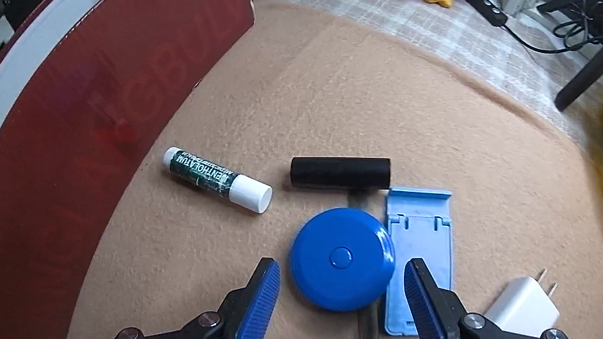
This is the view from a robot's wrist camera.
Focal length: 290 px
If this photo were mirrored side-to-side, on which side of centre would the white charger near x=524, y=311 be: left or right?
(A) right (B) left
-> B
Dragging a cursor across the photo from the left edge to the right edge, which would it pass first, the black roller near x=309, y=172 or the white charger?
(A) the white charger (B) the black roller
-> B
